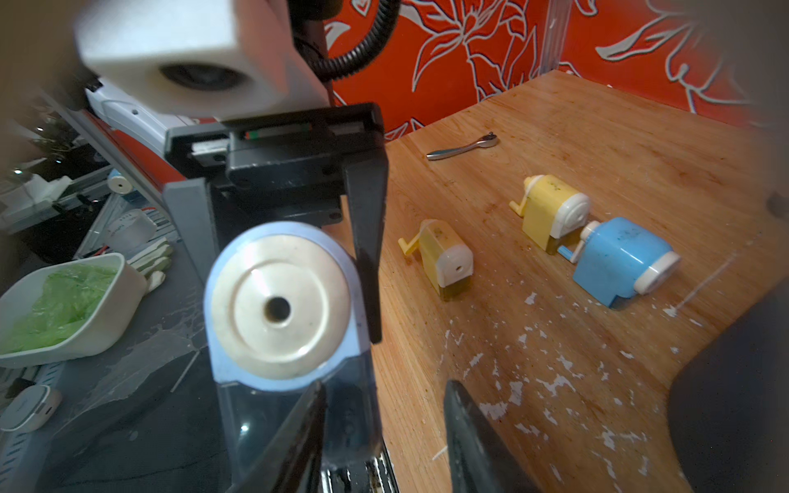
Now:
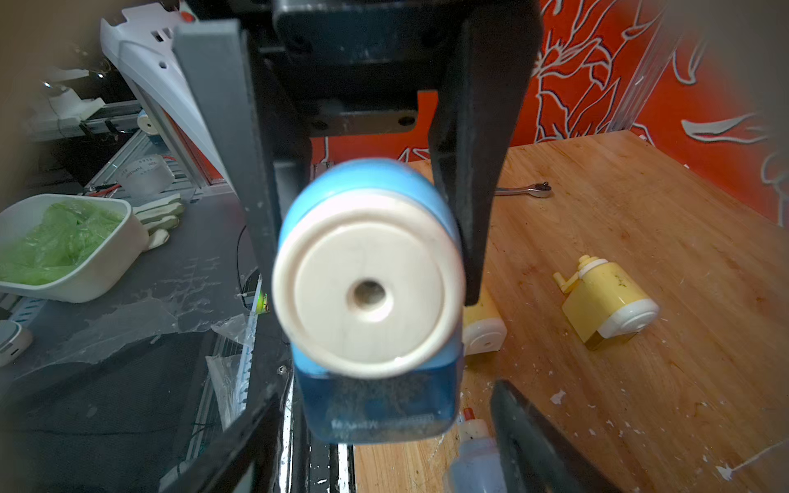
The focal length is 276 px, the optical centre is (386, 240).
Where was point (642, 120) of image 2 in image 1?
[565, 58]
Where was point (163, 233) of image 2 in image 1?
[159, 274]
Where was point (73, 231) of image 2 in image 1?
[75, 292]
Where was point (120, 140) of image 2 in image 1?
[95, 209]
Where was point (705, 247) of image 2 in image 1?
[633, 147]
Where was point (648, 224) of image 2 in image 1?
[584, 142]
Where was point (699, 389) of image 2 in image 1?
hidden
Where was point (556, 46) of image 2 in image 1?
[471, 12]
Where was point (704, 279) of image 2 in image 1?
[635, 172]
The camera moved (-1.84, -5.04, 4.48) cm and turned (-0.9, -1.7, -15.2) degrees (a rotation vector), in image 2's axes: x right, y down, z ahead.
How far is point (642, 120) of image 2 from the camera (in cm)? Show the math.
Same point in image 1: (565, 58)
Lens distortion: small, but non-square pixels can throw off triangulation
Depth by eye ~ 66.7 cm
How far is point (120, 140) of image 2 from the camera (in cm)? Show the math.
Same point in image 1: (95, 209)
Lens distortion: small
Without the rotation = (95, 209) rotated by (0.9, 1.7, 15.2) degrees = (129, 133)
Disparity in x = 129 - 120 = 9 px, too small to triangulate
Depth by eye ~ 85.7 cm
